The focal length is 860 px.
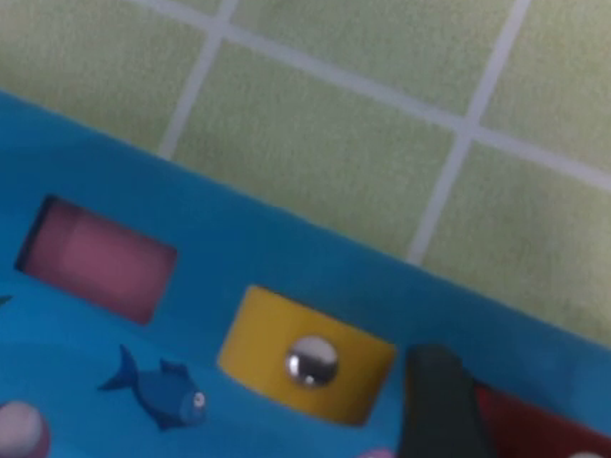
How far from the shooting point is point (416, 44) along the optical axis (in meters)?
0.16

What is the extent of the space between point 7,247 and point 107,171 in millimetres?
22

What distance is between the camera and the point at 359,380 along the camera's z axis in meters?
0.12

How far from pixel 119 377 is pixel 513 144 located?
3.24 inches

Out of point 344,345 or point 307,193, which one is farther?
point 307,193

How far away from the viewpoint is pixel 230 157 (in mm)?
162

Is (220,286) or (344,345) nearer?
(344,345)

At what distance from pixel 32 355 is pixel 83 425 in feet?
0.05

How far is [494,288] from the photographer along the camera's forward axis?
156 mm

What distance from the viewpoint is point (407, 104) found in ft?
0.53

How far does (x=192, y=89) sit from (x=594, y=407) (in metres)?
0.09

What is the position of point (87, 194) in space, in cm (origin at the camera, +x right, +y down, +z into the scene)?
(-3.9, -0.6, 15.2)

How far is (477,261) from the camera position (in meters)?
0.16

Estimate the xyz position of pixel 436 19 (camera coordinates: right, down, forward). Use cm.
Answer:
(2.4, -3.9, 16.3)

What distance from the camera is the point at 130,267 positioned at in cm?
15.2

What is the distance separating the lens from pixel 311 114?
0.531 ft

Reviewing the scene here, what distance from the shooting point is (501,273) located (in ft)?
0.52

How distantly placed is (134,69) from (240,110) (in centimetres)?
2.2

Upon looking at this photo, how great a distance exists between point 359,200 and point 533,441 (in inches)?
2.12

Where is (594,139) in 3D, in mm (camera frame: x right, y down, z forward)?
(52, -16, 159)

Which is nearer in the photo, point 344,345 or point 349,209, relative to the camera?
point 344,345
